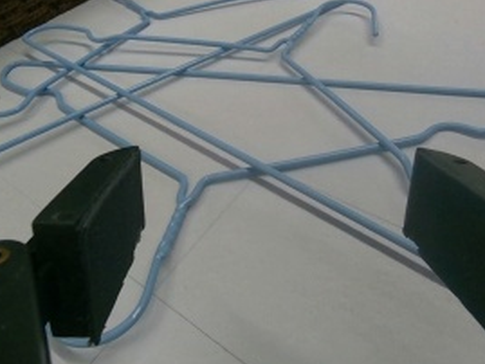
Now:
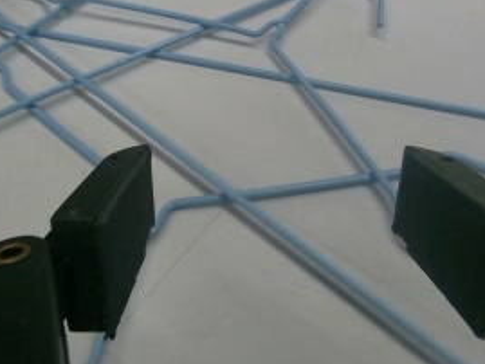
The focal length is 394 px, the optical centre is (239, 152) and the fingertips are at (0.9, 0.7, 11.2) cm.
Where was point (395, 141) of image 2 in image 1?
[400, 118]
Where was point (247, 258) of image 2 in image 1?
[276, 215]
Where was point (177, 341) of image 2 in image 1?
[217, 284]
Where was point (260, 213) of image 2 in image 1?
[286, 179]
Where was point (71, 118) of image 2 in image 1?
[115, 124]
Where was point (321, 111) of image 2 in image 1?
[332, 102]
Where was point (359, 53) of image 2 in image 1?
[360, 57]
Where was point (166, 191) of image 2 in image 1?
[200, 170]
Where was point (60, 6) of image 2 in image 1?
[103, 44]
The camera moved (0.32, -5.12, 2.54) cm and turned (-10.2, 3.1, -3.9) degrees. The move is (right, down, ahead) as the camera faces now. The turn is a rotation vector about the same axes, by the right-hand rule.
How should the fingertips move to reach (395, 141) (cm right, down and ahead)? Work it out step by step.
In image 1: (400, 118)
Lens distortion: small
Corrected for the turn = (400, 118) rotated by (10.2, -3.1, 3.9) degrees = (384, 58)
Parallax in y = 58 - 141 = -83 px
Pixels from centre = 58 - 152 = -94 px
Depth = (focal length × move down - pixels from centre × move ahead) / parallax = (394 × (-5.12) - (-94) × 2.54) / (-83) = (-2017.28 - (-238.76)) / (-83) = -1778.52 / (-83) = 21.4 cm
Right of the camera = (x - centre x) × depth / focal length = (395 - 239) × 21.4 / 394 = 8.5 cm
Down from the camera = (y - centre y) × depth / focal length = (141 - 152) × 21.4 / 394 = -0.6 cm
Offset = (right, down, depth) - fingertips = (8.5, -0.6, 21.4) - (0.9, 0.7, 11.2) = (7.6, -1.3, 10.2) cm
Between the fingers? no
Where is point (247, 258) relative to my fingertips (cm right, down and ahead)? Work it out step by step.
In image 1: (276, 215)
Lens distortion: small
Corrected for the turn = (276, 215) rotated by (10.2, -3.1, 3.9) degrees = (252, 146)
Parallax in y = 146 - 258 = -112 px
Pixels from centre = 146 - 152 = -6 px
Depth = (focal length × move down - pixels from centre × move ahead) / parallax = (394 × (-5.12) - (-6) × 2.54) / (-112) = (-2017.28 - (-15.24)) / (-112) = -2002.04 / (-112) = 17.9 cm
Right of the camera = (x - centre x) × depth / focal length = (247 - 239) × 17.9 / 394 = 0.4 cm
Down from the camera = (y - centre y) × depth / focal length = (258 - 152) × 17.9 / 394 = 4.8 cm
Offset = (right, down, depth) - fingertips = (0.4, 4.8, 17.9) - (0.9, 0.7, 11.2) = (-0.5, 4.1, 6.7) cm
Between the fingers? no
